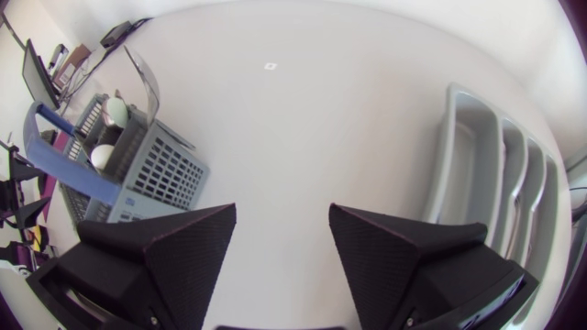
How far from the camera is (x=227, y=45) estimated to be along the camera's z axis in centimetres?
37.4

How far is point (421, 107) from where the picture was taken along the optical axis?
0.243m

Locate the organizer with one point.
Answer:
(477, 157)

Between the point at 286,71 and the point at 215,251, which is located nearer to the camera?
the point at 215,251

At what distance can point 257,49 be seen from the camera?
34.7 cm

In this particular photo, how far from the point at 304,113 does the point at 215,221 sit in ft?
0.690

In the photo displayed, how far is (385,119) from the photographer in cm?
24.6

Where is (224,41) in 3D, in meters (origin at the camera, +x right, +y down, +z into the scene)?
(-0.129, -0.239, 0.383)

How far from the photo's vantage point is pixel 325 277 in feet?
0.606

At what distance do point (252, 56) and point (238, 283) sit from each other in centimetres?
35.0

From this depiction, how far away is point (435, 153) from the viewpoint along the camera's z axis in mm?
215

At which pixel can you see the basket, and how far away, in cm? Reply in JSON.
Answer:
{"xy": [156, 170], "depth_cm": 16.6}

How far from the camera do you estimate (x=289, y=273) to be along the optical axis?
7.58 inches

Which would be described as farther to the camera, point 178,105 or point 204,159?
point 178,105

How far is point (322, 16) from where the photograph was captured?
14.46 inches

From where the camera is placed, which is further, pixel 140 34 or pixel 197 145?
pixel 140 34

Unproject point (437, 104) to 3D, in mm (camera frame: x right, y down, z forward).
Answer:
(223, -73, 241)

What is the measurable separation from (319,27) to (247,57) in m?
0.155

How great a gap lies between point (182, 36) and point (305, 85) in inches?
16.00
